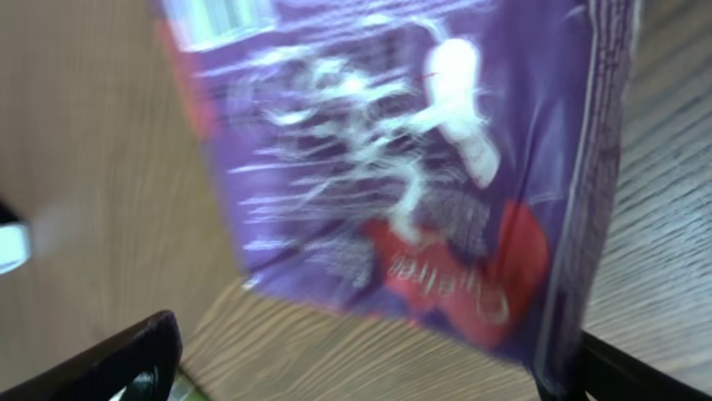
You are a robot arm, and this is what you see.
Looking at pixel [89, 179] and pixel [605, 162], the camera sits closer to pixel [605, 162].
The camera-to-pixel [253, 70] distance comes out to 17 cm.
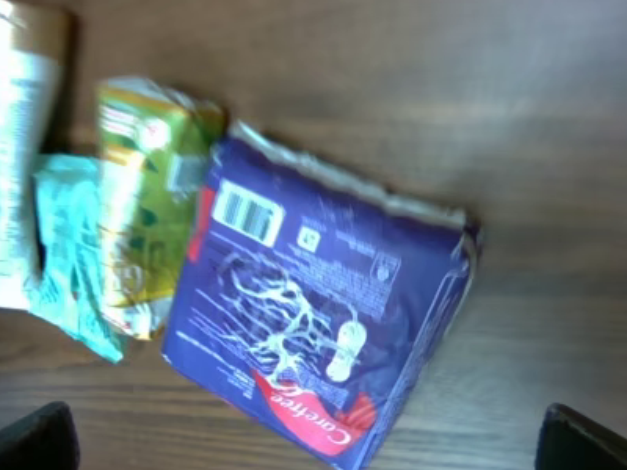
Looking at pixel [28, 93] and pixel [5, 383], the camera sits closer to pixel [28, 93].
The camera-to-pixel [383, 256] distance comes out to 21 cm.
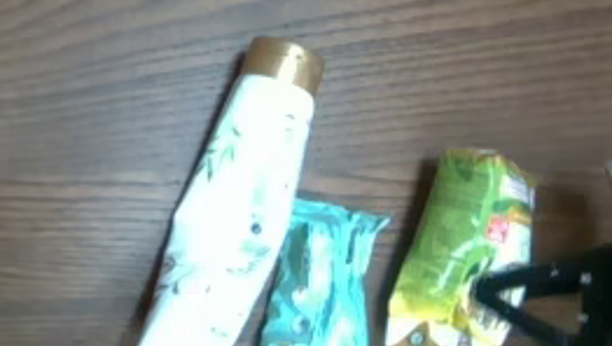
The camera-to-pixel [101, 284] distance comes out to 45 cm.
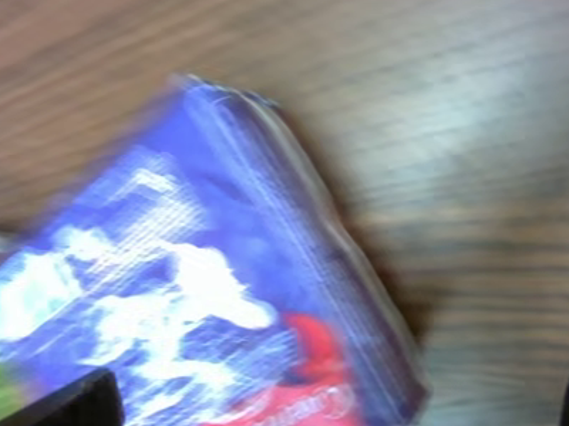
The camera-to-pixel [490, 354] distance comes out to 16 cm.
